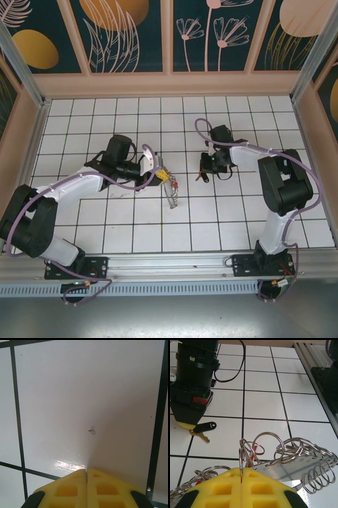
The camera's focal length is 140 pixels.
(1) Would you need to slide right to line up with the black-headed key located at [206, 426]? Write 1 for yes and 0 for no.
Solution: 0
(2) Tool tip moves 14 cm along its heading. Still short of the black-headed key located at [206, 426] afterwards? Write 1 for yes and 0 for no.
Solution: 1
